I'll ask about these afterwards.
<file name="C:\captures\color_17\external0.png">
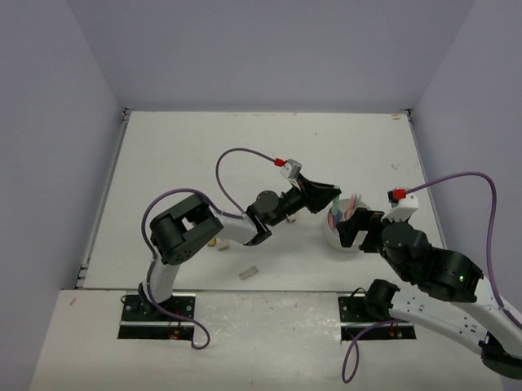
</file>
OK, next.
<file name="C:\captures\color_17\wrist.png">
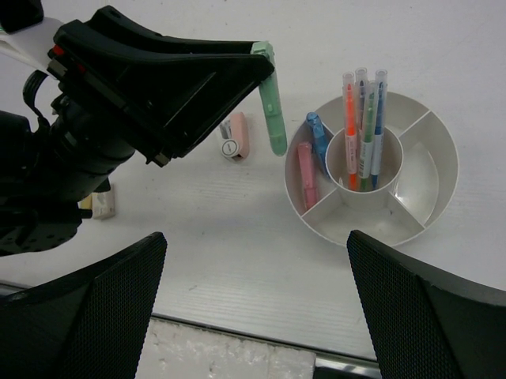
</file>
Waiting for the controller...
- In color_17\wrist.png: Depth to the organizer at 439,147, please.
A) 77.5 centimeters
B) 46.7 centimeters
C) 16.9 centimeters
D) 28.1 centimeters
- D)
